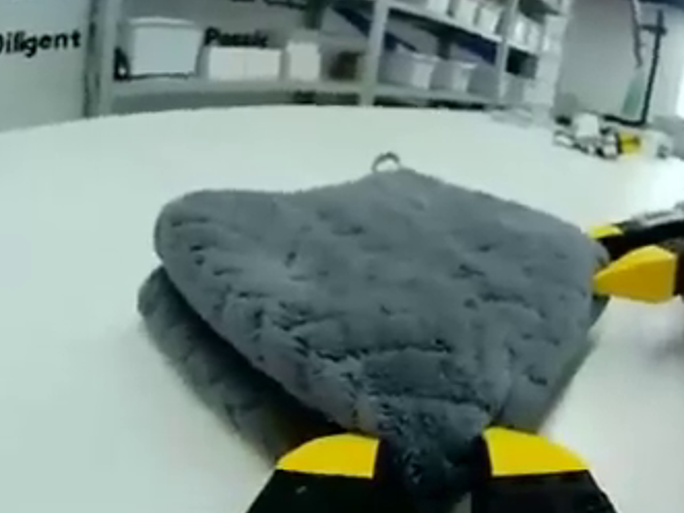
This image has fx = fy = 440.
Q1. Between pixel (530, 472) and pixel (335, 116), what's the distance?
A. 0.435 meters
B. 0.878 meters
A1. B.

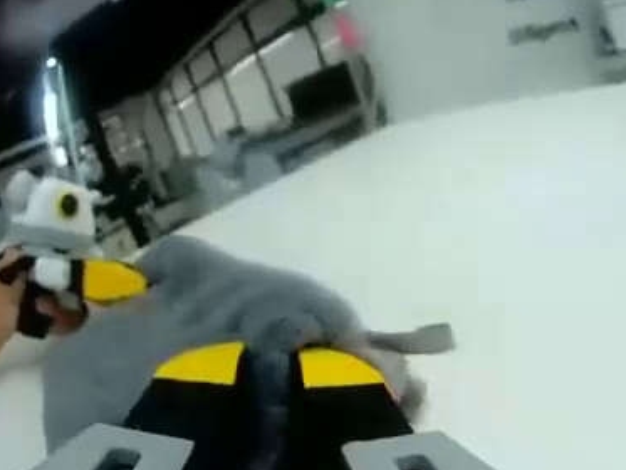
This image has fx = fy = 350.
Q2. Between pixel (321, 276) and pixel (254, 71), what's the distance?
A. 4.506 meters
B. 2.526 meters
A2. A.

